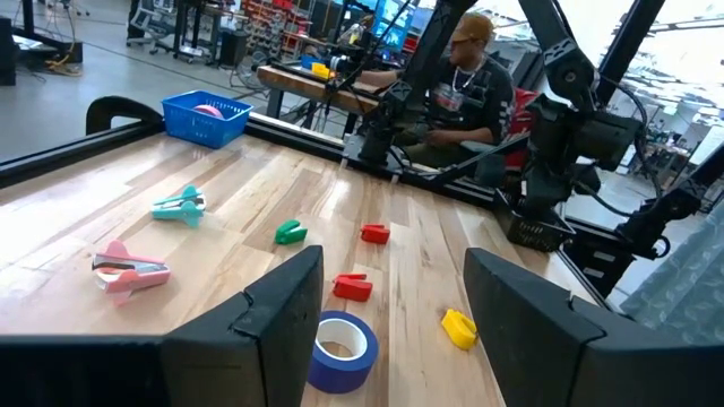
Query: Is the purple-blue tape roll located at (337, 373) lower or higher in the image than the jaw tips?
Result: Lower.
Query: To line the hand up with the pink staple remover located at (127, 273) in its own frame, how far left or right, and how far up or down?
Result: 20.9 centimetres left / 10.0 centimetres down.
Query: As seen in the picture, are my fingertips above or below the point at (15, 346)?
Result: Above.
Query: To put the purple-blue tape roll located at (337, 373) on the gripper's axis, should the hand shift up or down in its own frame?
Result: Down.
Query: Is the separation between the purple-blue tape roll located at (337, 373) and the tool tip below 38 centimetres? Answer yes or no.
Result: Yes.
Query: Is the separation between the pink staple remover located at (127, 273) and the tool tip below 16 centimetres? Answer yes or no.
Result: No.
